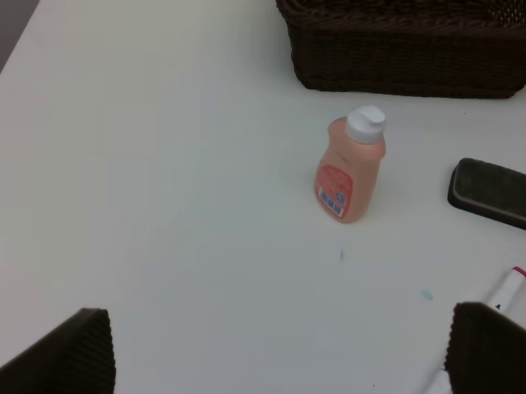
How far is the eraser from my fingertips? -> roughly 14.5 inches
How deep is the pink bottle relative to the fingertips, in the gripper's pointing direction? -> Approx. 9.6 inches.
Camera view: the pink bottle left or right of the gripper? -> Confirmed: right.
